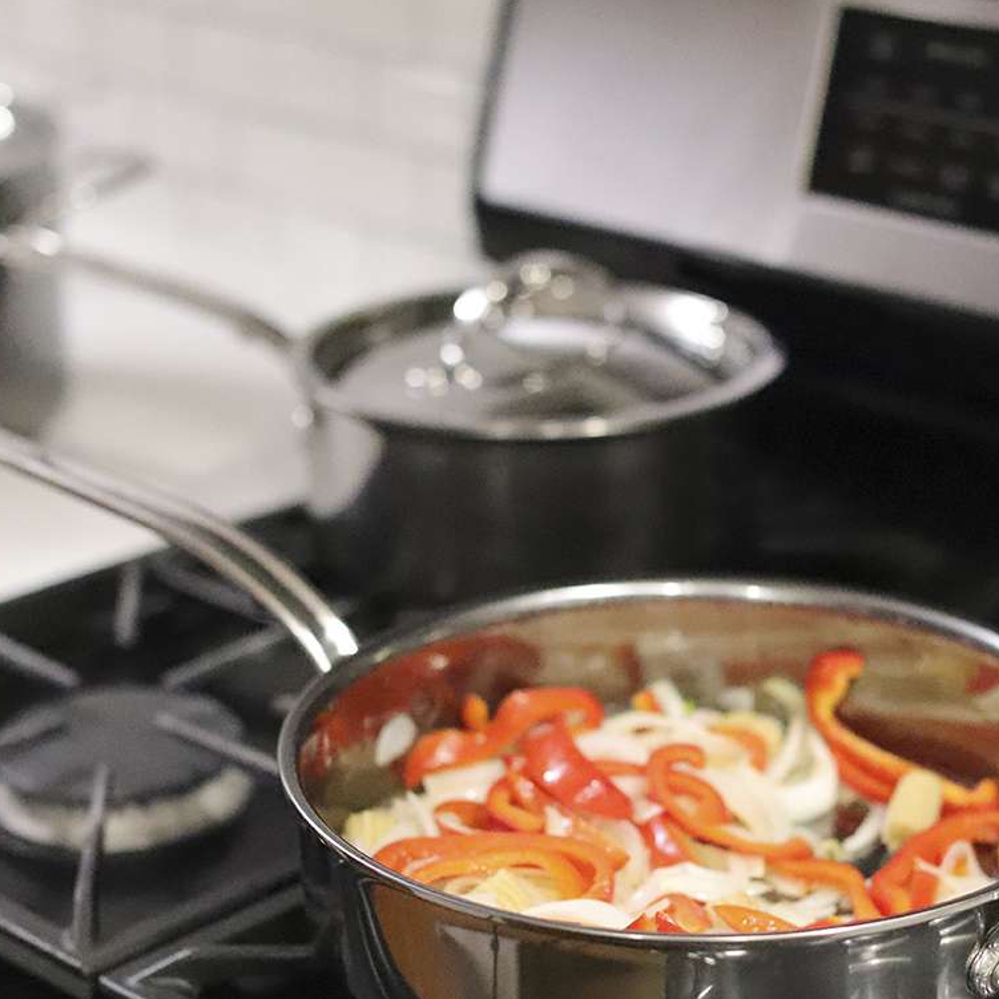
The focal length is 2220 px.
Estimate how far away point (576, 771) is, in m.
0.836
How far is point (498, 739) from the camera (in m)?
0.880
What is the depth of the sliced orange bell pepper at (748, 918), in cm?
74.3
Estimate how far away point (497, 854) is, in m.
0.778
